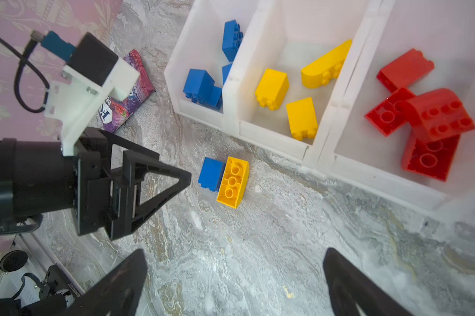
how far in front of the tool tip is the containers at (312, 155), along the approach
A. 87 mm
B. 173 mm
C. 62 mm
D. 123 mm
D

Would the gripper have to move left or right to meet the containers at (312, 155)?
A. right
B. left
A

